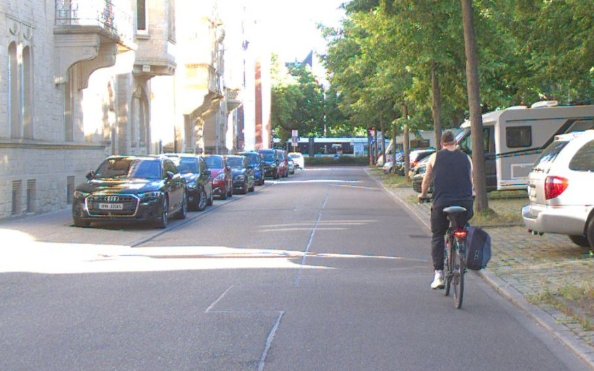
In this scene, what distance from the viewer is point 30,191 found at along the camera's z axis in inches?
997

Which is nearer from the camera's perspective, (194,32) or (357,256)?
(357,256)

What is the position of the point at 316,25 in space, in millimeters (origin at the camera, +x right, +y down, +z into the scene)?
(887, -6820, 46972)

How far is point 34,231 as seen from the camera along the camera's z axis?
2043 centimetres

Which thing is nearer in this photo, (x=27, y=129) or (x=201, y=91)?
(x=27, y=129)

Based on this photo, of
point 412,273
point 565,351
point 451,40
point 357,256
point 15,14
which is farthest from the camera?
point 451,40

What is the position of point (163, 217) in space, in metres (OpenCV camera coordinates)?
(-2.77, 0.64, 22.23)

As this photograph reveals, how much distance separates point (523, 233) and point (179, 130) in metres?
31.3

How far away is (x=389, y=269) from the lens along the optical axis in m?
13.7

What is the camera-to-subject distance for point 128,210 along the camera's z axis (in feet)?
72.0

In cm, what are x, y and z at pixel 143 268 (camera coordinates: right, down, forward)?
(-204, 106, 1427)

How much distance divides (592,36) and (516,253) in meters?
12.2

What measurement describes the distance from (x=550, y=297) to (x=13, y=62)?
16.9 m

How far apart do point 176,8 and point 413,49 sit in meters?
10.5

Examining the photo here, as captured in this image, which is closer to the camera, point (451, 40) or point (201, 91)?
point (451, 40)

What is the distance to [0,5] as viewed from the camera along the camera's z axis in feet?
75.8

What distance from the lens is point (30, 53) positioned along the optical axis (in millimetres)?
25423

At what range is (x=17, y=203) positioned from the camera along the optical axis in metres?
24.5

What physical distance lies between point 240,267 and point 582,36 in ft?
50.5

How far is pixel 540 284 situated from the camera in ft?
38.1

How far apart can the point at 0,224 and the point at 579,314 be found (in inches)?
604

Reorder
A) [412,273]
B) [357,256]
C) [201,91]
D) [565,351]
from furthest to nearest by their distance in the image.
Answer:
1. [201,91]
2. [357,256]
3. [412,273]
4. [565,351]

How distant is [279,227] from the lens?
2130 centimetres
